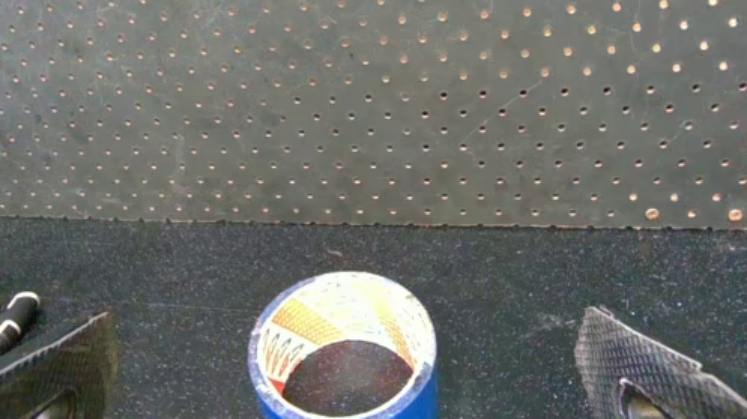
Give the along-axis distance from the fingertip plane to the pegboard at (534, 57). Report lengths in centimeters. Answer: 23.1 cm in the pointing direction.
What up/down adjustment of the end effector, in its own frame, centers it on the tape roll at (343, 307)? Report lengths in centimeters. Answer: Move 12.3 cm down.
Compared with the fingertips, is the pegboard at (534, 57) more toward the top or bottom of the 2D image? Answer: The pegboard at (534, 57) is nearer the top of the 2D image than the fingertips.
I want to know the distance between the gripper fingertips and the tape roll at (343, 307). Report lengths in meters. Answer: 0.179 m.
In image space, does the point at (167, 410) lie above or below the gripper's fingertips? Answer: The point at (167, 410) appears below the gripper's fingertips in the frame.
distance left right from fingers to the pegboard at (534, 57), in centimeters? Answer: Estimate: 11.1 cm right.
